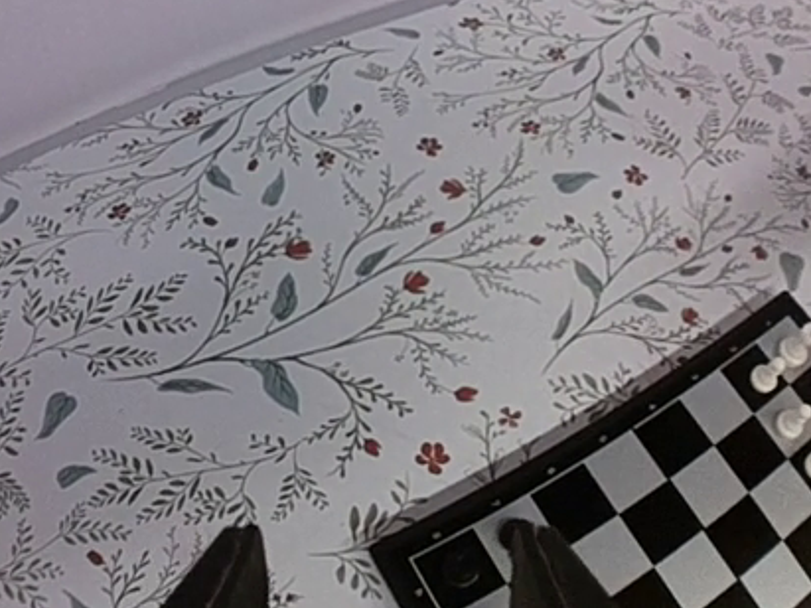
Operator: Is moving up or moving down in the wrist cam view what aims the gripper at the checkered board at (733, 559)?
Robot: down
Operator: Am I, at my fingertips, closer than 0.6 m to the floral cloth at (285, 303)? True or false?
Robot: true
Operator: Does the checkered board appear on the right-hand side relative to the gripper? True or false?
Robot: true
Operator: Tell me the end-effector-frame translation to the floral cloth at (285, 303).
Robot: 0.060 m to the left, 0.122 m down, 0.261 m forward
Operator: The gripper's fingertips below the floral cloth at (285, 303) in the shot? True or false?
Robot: true
